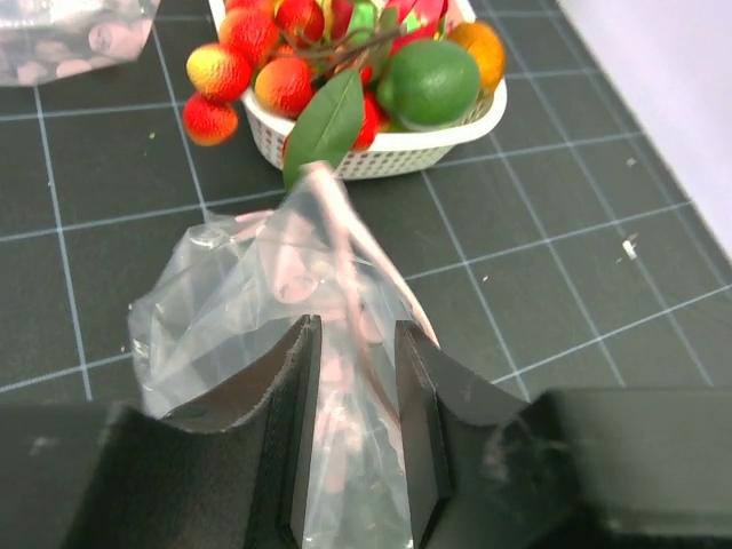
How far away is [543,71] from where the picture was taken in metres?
0.572

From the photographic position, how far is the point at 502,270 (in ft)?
1.403

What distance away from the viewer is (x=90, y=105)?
37.7cm

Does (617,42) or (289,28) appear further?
(617,42)

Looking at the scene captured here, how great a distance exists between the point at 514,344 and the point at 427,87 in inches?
9.02

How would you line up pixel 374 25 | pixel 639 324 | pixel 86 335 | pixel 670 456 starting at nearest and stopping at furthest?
pixel 670 456
pixel 86 335
pixel 374 25
pixel 639 324

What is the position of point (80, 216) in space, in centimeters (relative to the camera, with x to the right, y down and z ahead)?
(-21.8, -4.6, 33.8)

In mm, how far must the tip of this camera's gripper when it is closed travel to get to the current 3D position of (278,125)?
216

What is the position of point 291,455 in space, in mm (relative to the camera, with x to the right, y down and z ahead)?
(-15, 34, 86)

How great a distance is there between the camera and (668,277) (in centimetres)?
48.7

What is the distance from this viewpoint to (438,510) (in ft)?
0.228

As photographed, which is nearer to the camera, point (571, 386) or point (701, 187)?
point (571, 386)

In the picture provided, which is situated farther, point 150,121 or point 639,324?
point 639,324

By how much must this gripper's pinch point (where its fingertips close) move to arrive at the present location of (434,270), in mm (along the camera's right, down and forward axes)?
(64, -24, 257)

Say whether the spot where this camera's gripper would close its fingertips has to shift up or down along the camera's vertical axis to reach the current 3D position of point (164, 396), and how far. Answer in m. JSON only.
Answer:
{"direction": "down", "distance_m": 0.061}

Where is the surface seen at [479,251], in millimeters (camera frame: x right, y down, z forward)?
(107, -25, 429)

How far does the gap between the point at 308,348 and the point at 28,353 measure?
273mm

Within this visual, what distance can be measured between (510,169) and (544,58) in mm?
212

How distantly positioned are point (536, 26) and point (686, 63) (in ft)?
0.631

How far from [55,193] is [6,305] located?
92 mm

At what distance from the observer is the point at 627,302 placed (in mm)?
456

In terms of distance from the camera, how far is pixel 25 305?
304 millimetres

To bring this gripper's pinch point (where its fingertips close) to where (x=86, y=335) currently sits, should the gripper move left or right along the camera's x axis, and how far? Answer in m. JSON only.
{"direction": "left", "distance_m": 0.191}

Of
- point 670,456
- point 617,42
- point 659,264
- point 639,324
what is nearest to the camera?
point 670,456

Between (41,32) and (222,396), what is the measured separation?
1.170 ft

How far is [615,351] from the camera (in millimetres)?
428

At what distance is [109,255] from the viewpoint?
0.333 m
